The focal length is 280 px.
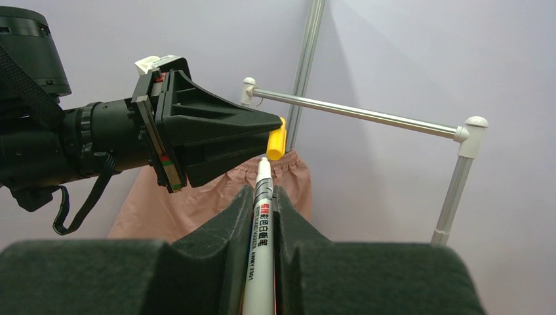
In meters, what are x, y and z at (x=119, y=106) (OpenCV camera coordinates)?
(-0.118, -0.037, 0.212)

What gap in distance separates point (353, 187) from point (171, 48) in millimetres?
581

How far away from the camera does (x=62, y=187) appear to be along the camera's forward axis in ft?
0.770

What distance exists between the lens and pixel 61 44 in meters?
0.509

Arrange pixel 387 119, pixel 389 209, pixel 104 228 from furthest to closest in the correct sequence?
pixel 389 209, pixel 104 228, pixel 387 119

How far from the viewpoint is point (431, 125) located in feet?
1.475

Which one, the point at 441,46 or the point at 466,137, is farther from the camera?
the point at 441,46

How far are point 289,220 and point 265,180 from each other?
0.201ft

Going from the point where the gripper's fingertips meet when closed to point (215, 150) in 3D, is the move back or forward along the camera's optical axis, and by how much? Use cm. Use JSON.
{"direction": "forward", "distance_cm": 6.2}

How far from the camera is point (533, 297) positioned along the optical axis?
526mm

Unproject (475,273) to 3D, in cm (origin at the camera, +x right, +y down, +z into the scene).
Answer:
(42.3, 24.8, 58.7)

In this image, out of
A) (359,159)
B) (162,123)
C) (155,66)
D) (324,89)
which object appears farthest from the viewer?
(324,89)

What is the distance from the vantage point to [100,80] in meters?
0.551

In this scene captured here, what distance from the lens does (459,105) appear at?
61.9 centimetres

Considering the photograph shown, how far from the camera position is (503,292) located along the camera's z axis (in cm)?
55.5

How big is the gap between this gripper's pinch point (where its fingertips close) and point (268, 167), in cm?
2.8

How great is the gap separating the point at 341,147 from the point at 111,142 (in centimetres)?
68.8

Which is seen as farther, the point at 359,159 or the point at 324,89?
the point at 324,89

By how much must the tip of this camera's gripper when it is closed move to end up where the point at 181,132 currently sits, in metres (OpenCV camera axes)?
(-0.056, -0.035, 0.039)

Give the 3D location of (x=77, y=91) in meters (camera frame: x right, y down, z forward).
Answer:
(-0.378, -0.122, 0.532)

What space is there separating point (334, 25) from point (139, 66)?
0.710 m

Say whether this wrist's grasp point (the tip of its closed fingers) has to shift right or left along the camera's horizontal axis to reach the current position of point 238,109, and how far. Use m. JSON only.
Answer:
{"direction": "left", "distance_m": 0.022}

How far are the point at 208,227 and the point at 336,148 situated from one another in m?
0.766

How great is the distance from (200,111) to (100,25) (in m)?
0.484

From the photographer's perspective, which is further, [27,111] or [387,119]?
[387,119]

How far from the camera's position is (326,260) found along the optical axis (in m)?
0.033

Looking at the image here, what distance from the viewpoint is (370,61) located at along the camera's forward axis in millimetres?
756
